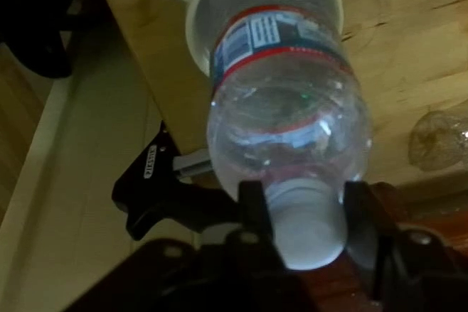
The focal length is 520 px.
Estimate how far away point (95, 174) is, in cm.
77.7
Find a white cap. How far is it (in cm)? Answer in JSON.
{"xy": [302, 200], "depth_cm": 16.2}
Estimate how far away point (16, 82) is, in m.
1.415
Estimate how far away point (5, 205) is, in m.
1.723
